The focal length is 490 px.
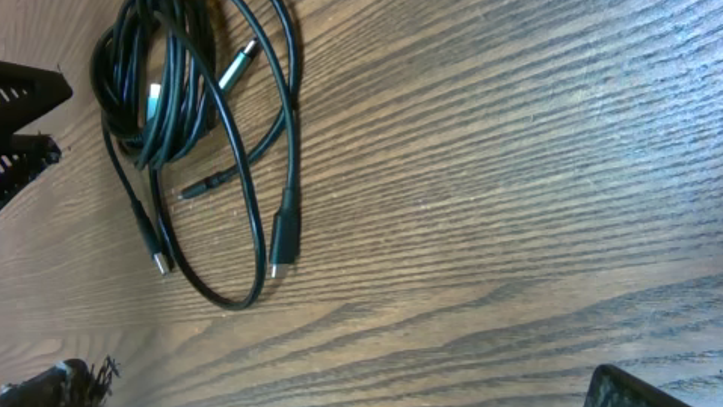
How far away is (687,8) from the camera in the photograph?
0.127 m

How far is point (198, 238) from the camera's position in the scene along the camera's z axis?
0.278 meters

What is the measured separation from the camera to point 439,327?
0.183 metres

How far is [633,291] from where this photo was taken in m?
0.142

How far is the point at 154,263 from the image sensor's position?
31.1 centimetres

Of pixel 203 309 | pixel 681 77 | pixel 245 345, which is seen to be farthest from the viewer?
pixel 203 309

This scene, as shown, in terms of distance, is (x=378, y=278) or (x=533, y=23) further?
(x=378, y=278)

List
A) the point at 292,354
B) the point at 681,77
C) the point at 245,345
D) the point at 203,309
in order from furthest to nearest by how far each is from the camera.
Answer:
the point at 203,309 > the point at 245,345 > the point at 292,354 > the point at 681,77

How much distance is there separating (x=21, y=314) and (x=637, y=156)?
23.18 inches

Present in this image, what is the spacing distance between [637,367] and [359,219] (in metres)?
0.109

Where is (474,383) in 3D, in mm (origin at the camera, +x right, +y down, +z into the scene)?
(41, 65, 176)

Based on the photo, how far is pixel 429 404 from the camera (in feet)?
0.623

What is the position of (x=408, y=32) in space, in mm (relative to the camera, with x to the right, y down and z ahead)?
(17, -62, 179)

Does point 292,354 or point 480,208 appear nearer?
point 480,208

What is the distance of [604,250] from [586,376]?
0.040m

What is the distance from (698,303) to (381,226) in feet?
0.347

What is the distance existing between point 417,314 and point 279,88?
11.2cm

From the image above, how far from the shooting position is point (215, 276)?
0.272 m

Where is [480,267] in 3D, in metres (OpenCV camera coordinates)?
(0.041, 0.022, 0.171)

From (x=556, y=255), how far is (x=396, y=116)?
7.5cm

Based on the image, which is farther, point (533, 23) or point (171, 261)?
point (171, 261)

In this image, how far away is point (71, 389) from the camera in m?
0.082

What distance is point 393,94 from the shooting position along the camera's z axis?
186 mm
